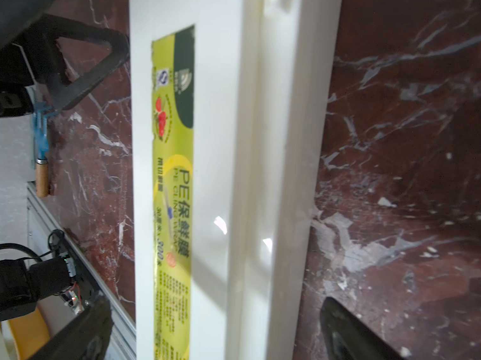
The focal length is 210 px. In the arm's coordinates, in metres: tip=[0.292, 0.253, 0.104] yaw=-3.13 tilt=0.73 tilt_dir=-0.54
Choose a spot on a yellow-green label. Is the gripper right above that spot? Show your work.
Yellow-green label: pixel (173, 54)
Spot straight below the gripper: (221, 299)
Offset right in the picture ≈ -0.024 m
Offset up in the picture ≈ 0.104 m
Picture right, in the arm's axes = (cos(yaw), sin(yaw)) = (cos(-3.13), sin(-3.13)) = (-1.000, -0.012)
Picture up, in the arm's axes = (-sin(yaw), cos(yaw)) = (0.012, -1.000)
Move = offset right * picture right + offset up * picture up = -0.024 * (-1.000, -0.012) + 0.104 * (0.012, -1.000) = (0.025, -0.104) m
Target = tip + move = (0.292, 0.253) + (0.025, -0.104) = (0.317, 0.149) m
Length of the move = sqrt(0.025^2 + (-0.104)^2) = 0.107 m
Lined up (within 0.02 m)? 0.107 >= 0.02, so no
